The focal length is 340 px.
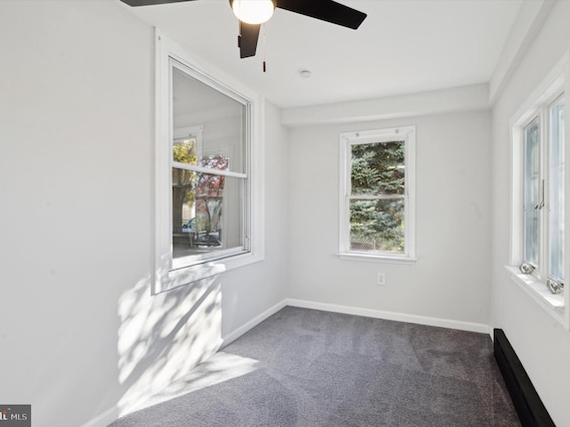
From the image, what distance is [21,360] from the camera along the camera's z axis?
1609mm

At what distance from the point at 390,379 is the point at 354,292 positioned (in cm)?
157

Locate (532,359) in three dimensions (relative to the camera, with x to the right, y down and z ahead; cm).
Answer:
(153, 90, 209)

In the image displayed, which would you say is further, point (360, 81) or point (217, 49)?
point (360, 81)

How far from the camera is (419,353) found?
3.05 meters

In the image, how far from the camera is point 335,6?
1379mm

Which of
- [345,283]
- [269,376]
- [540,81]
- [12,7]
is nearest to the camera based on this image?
[12,7]

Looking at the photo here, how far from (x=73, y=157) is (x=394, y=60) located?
2.50m

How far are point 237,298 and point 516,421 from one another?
234 cm

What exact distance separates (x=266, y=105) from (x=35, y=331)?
3.07 meters

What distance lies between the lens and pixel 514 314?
100 inches

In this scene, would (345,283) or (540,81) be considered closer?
(540,81)

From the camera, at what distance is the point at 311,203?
4365 millimetres

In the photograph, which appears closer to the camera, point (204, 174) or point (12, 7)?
point (12, 7)

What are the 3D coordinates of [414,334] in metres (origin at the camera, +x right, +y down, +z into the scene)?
(1.35, 1.25, 3.50)

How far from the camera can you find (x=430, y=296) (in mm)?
3791

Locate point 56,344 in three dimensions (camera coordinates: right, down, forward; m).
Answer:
(-1.20, 0.69, 1.76)

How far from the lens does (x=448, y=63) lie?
2907 mm

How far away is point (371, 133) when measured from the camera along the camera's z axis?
13.3 feet

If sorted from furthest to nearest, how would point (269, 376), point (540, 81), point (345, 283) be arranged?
1. point (345, 283)
2. point (269, 376)
3. point (540, 81)

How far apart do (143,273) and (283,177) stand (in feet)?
7.93

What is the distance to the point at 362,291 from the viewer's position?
4.10m

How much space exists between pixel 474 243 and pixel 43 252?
12.4ft
